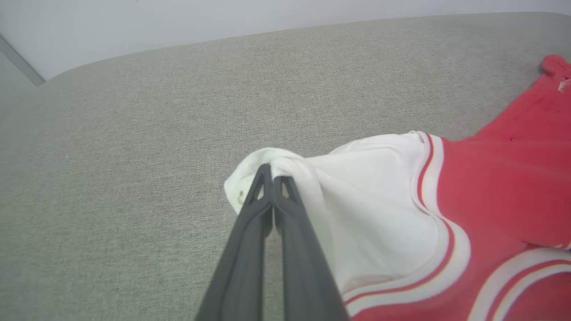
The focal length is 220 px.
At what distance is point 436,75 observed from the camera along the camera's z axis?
0.830 feet

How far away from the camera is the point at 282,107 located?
23.6cm

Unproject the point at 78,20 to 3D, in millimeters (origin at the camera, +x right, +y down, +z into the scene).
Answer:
(-474, -310, 471)

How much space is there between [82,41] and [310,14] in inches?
22.30

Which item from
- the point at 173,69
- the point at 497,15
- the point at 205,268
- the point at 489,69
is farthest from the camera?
the point at 497,15

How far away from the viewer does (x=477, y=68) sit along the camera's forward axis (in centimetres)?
25.8

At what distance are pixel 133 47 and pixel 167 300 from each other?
61.6 cm

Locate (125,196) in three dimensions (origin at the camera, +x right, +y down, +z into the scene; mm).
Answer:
(-138, 37, 186)

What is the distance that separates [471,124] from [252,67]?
259mm

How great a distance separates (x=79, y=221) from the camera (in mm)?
177

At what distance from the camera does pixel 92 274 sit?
153 mm

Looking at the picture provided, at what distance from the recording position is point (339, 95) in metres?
0.242

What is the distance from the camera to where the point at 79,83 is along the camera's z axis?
1.085 feet

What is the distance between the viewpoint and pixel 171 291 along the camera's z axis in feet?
0.476

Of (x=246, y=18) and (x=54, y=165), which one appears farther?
(x=246, y=18)

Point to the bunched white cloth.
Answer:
[379, 200]

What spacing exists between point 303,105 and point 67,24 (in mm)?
629

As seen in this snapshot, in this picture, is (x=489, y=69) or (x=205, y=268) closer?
(x=205, y=268)
